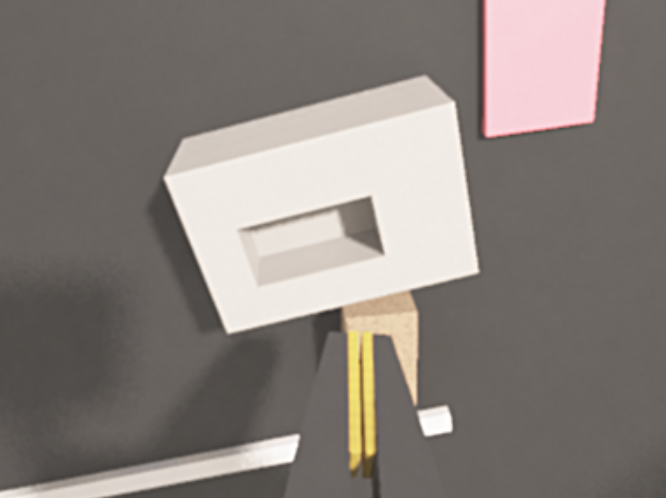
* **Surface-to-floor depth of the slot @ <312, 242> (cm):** 2
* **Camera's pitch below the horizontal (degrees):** 61
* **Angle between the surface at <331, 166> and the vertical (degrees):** 90
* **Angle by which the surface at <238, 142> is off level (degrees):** 90
